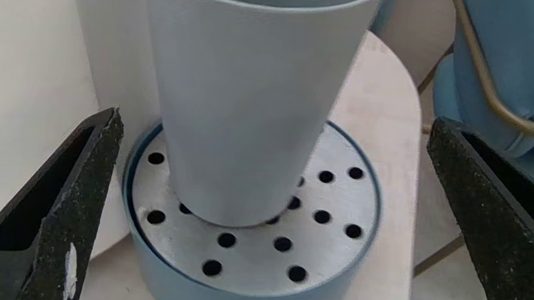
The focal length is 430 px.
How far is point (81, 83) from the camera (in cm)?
14.5
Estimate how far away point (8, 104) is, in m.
0.13
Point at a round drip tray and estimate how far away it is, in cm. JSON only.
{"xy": [232, 277], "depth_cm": 17.0}
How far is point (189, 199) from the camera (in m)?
0.18
